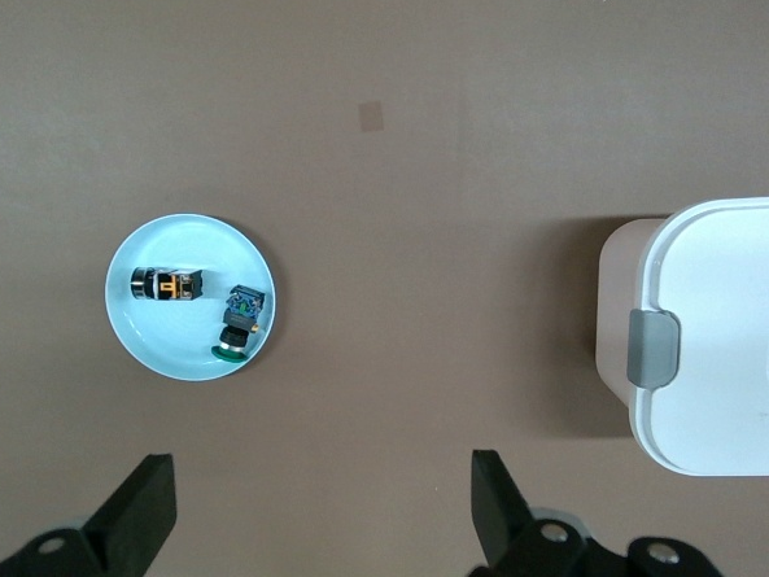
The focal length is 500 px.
Query: right shift needed to reach the light blue plate located at (170, 336)? Yes or no?
Result: No.
Query: Report the distance the light blue plate located at (170, 336) lies ahead of the fingertips along the gripper's heading. (Unit: cm) Digits only.
Result: 39.7
